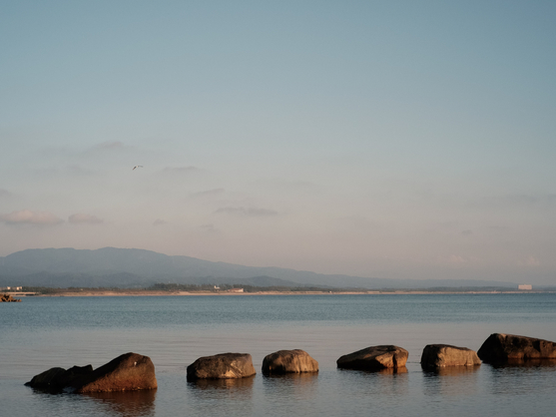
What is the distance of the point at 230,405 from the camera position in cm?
1802

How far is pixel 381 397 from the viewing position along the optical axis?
1921 cm

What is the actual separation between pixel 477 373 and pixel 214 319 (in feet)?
170

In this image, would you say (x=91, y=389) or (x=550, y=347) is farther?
(x=550, y=347)

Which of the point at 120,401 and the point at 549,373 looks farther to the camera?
the point at 549,373

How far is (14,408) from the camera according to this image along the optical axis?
17542 millimetres

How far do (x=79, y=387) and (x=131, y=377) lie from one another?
59.1 inches

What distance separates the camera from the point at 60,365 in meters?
28.1

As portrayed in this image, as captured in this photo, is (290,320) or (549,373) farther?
(290,320)

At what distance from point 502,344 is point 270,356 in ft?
33.2

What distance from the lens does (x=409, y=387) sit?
21.0 meters

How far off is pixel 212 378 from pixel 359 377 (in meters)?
4.93

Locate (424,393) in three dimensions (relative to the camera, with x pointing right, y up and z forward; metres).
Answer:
(4.12, -5.21, 19.81)

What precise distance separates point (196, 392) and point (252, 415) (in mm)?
4085

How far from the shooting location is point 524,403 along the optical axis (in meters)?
18.0

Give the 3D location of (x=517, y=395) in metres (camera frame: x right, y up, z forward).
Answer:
(6.54, -5.12, 19.31)

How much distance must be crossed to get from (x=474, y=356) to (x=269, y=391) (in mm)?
9757

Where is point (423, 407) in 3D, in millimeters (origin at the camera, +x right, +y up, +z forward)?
(3630, -4970, 17569)

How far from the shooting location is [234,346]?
37.4m

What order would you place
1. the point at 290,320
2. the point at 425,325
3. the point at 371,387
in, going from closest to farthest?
the point at 371,387 < the point at 425,325 < the point at 290,320

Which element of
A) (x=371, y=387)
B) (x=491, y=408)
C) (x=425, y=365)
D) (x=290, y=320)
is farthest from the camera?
(x=290, y=320)

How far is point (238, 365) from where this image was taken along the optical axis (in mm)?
23206

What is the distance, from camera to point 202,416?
16527 mm
